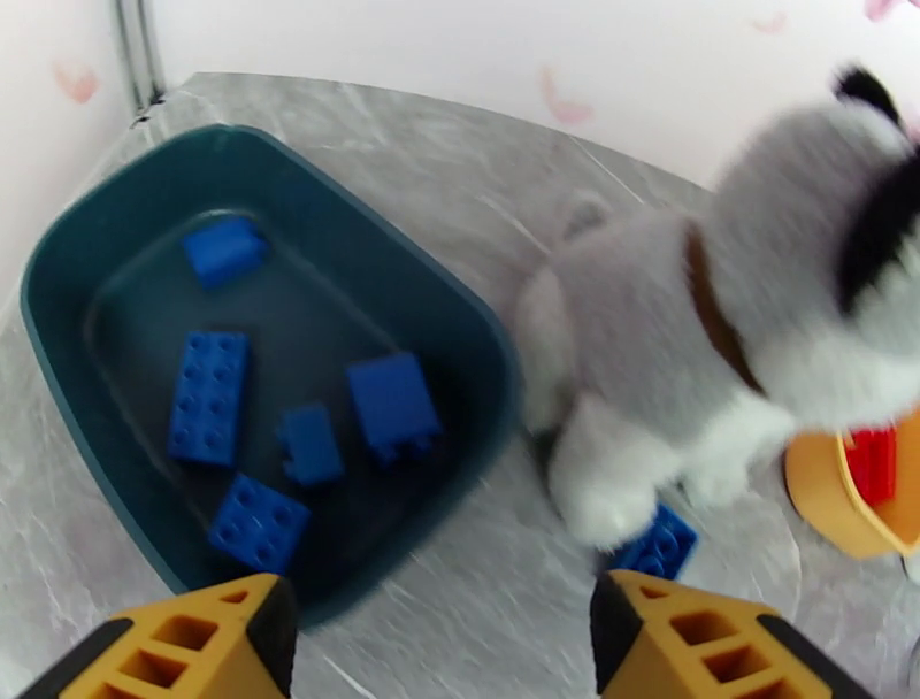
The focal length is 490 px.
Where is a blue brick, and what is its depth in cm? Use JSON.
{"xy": [397, 416], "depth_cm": 20.4}
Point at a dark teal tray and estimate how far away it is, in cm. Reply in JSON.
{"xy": [343, 292], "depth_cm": 25.6}
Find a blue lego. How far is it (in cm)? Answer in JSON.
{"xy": [257, 528], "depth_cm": 16.5}
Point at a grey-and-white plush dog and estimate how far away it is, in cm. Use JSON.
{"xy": [684, 343], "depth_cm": 14.7}
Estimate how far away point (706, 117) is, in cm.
32.8
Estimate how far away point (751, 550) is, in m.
0.233
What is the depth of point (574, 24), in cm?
29.1
